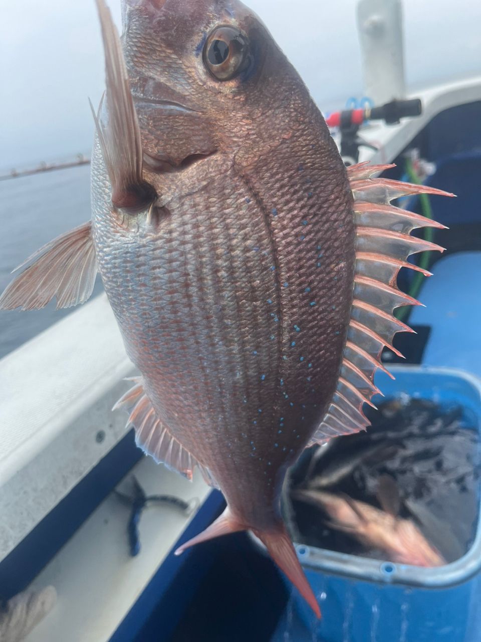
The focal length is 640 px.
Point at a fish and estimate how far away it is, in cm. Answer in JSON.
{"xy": [375, 528], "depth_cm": 76.1}
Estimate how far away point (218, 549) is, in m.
0.684
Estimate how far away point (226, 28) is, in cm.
40.5
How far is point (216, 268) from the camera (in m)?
0.414
